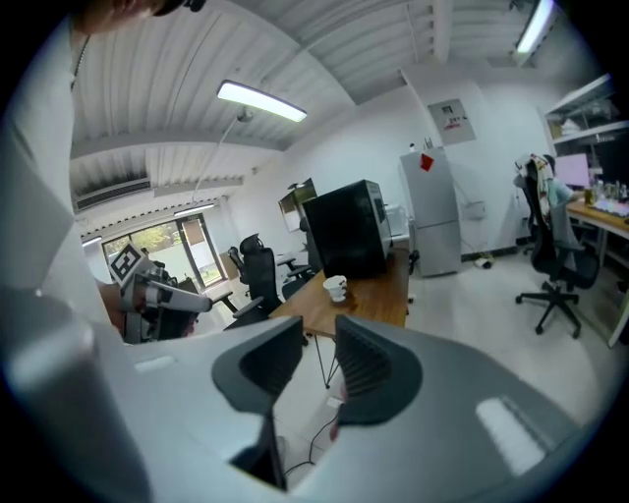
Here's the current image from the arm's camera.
| the surface at (271, 227) or the surface at (402, 134) farther away | The surface at (271, 227) |
| depth reading for the surface at (276, 151) | 9.1 ft |
| farther item, the surface at (291, 200) vs the surface at (334, 150) | The surface at (291, 200) |
